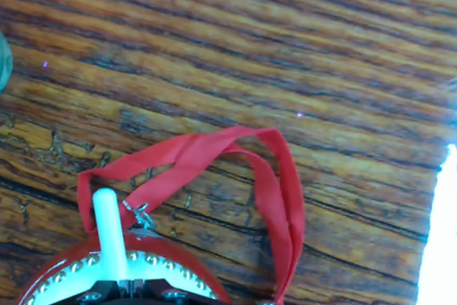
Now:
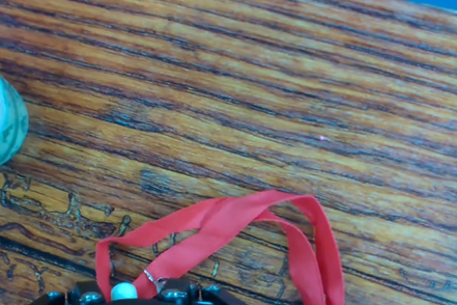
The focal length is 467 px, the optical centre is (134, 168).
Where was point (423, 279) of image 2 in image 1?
[377, 208]
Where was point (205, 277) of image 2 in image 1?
[179, 208]
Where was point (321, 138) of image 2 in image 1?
[286, 80]
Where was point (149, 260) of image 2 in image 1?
[127, 193]
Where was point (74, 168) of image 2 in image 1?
[56, 107]
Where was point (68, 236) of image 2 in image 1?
[51, 171]
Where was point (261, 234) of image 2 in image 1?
[230, 169]
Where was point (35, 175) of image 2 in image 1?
[20, 114]
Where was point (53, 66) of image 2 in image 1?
[37, 10]
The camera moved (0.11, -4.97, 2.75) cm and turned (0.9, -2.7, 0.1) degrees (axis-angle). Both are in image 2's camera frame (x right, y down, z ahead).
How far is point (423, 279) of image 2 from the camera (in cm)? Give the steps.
In image 1: (377, 208)
Lens distortion: small
Without the rotation = (377, 208) rotated by (-0.9, 2.7, -0.1) degrees = (406, 216)
Shift in y = 216 - 279 = -63 px
Pixels from centre = 216 - 168 = 48 px
Depth = (focal length * move down - pixels from centre * move ahead) / shift = (467 * (-4.97) - 48 * 2.75) / (-63) = (-2320.99 - 132) / (-63) = -2452.99 / (-63) = 38.9 cm
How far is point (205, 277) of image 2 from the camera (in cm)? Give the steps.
In image 1: (179, 208)
Lens distortion: small
Without the rotation = (179, 208) rotated by (-0.9, 2.7, -0.1) degrees = (201, 216)
Shift in y = 216 - 277 = -61 px
Pixels from centre = 216 - 168 = 48 px
Depth = (focal length * move down - pixels from centre * move ahead) / shift = (467 * (-4.97) - 48 * 2.75) / (-61) = (-2320.99 - 132) / (-61) = -2452.99 / (-61) = 40.2 cm
